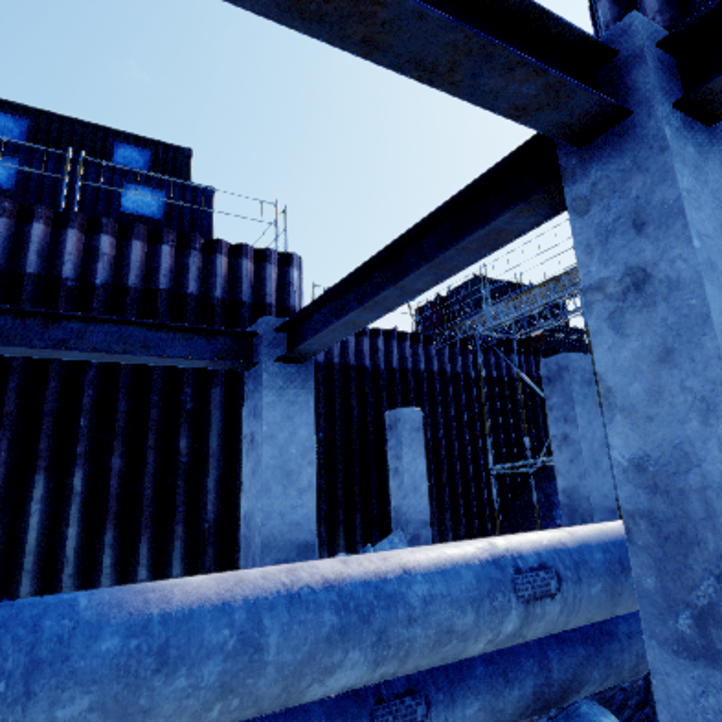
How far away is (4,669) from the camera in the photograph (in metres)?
2.62

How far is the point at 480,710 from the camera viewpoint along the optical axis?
13.9 ft

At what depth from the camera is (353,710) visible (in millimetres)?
3832

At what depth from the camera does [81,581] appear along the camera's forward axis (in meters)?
9.74

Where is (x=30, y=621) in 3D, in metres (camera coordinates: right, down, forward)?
(-1.36, 1.07, 2.78)

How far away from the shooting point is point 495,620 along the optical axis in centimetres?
376

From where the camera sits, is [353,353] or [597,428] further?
[353,353]

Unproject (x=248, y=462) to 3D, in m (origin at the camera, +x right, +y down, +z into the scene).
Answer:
(-1.17, 1.06, 6.76)

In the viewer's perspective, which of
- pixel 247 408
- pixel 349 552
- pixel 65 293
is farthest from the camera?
pixel 349 552

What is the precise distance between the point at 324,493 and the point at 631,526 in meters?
14.0

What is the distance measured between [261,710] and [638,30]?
12.4ft

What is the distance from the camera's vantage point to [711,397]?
85.8 inches

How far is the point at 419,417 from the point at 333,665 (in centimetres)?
1048

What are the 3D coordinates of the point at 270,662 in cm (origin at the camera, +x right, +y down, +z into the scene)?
(-41, 143, 307)

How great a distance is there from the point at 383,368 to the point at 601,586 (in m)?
13.7

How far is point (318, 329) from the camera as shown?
6.13 metres

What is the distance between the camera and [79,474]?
9905mm

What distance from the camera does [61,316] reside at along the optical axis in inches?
238

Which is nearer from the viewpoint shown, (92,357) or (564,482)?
(92,357)

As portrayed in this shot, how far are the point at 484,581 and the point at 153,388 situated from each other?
8175 mm

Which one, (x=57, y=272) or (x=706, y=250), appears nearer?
(x=706, y=250)

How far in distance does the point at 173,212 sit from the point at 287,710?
12.6 metres

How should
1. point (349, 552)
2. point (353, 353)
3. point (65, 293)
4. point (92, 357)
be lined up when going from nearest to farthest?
1. point (92, 357)
2. point (65, 293)
3. point (349, 552)
4. point (353, 353)
